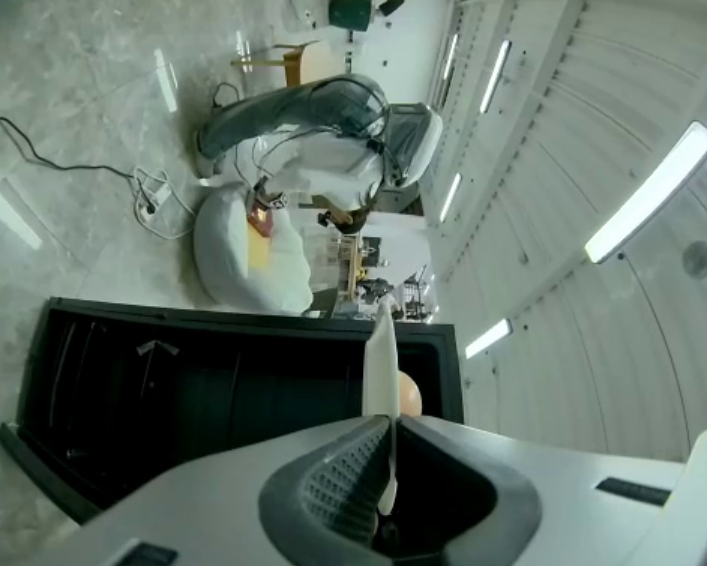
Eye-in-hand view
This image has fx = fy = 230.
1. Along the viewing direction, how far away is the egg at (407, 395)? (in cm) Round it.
Roughly 12cm from the viewpoint.
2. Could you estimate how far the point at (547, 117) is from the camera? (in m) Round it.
That's 1.99m.
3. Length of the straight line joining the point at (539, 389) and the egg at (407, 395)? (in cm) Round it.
It comes to 300cm.
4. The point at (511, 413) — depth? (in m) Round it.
About 2.33m.
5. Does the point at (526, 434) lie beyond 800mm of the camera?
yes
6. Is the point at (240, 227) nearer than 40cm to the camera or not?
no
